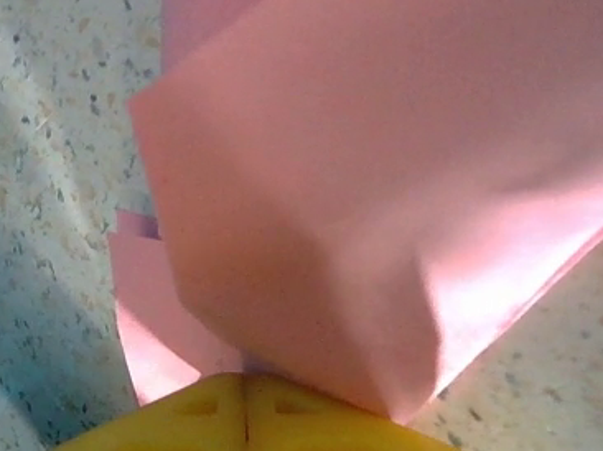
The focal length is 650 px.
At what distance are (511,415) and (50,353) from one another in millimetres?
101

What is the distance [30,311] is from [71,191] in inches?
1.50

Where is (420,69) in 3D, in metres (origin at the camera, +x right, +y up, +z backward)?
(0.012, 0.016, -0.065)

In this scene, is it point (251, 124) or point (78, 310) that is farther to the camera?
point (78, 310)

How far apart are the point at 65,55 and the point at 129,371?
5.7 cm

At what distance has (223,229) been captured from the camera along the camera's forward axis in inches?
3.57

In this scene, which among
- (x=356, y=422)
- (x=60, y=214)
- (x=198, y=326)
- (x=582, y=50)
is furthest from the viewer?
(x=60, y=214)

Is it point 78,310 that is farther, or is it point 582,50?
point 78,310

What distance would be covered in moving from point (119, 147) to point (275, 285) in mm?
38

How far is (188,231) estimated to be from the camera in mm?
95

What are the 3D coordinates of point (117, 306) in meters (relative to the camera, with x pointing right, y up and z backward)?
(-0.032, -0.014, -0.112)

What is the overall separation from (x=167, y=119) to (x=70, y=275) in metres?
0.05

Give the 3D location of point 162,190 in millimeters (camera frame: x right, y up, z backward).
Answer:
(-22, 5, -98)

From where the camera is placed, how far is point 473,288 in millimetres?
68

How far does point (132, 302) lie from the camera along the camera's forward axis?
109mm

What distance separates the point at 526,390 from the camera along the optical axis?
0.233 feet

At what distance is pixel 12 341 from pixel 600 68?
13.9 centimetres

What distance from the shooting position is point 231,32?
3.16 inches

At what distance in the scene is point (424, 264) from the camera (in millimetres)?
70

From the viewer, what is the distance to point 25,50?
0.378 ft

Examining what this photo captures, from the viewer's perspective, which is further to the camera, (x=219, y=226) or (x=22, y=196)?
(x=22, y=196)

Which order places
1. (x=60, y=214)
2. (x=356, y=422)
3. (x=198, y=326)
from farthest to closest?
(x=60, y=214)
(x=198, y=326)
(x=356, y=422)

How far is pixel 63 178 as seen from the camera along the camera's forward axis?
0.386 feet
